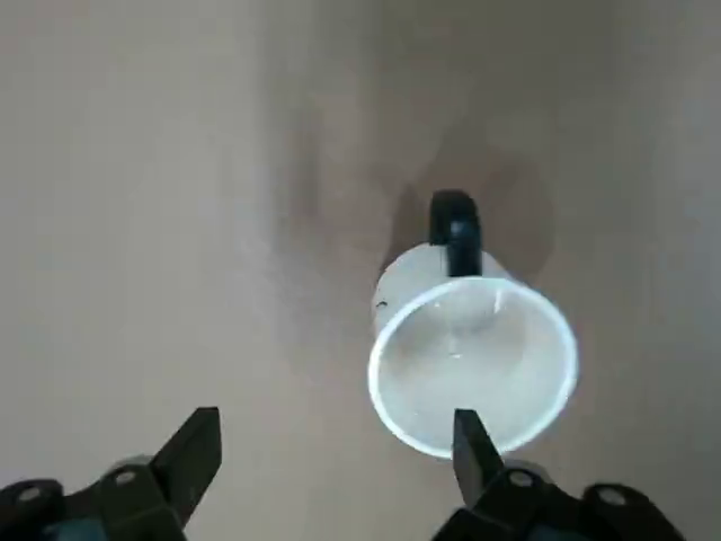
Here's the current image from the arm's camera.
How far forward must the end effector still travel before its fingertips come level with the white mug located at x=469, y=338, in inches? Roughly 5.1in.
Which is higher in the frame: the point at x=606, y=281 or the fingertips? The point at x=606, y=281.
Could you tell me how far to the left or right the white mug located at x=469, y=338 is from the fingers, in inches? 3.0in right.
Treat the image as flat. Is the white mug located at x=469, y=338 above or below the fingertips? Above.
